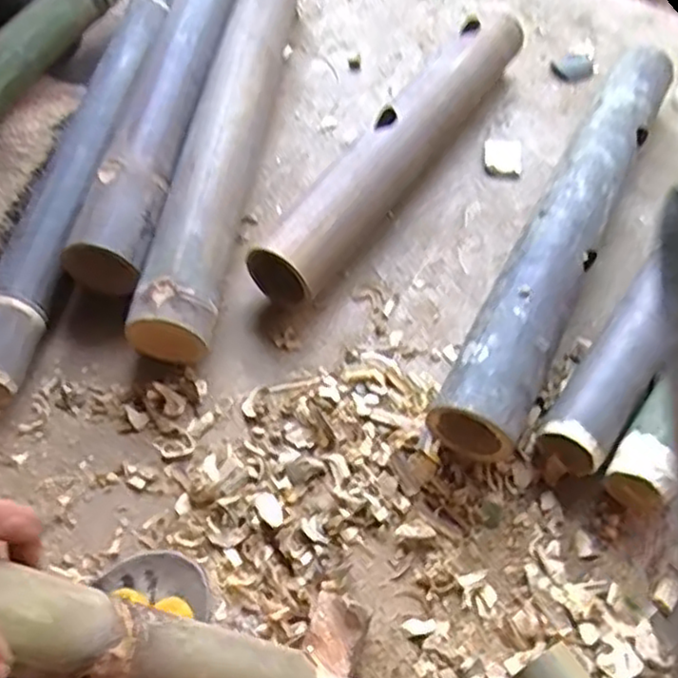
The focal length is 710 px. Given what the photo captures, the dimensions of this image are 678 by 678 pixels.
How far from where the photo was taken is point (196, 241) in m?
0.67

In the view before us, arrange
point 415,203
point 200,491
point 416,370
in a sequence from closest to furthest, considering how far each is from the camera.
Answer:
point 200,491, point 416,370, point 415,203

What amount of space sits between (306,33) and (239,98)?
0.21 metres

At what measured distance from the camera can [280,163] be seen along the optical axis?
2.678 ft

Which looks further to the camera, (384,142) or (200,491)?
(384,142)

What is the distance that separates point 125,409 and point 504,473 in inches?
13.97

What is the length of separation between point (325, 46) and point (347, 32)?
0.04 m

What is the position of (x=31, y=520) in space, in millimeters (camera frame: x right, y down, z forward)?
(-152, 90, 355)

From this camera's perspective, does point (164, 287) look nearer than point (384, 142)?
Yes

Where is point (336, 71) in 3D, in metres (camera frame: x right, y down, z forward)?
(-0.004, -0.335, 0.889)

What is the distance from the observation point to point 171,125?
2.481 feet

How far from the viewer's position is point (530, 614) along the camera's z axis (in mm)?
583

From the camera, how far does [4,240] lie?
0.73 meters

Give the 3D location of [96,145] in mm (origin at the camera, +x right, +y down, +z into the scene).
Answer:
(-254, -202, 747)

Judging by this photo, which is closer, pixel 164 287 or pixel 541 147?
pixel 164 287

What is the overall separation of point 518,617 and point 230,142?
53.3 centimetres

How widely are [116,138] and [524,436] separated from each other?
1.658ft

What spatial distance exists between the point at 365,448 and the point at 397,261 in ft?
0.71

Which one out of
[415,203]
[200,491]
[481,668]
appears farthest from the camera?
[415,203]

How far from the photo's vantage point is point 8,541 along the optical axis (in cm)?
34.7

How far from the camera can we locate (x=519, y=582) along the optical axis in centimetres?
59.7

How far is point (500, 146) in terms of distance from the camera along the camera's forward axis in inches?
33.02

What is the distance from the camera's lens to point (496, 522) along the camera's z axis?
2.048 feet
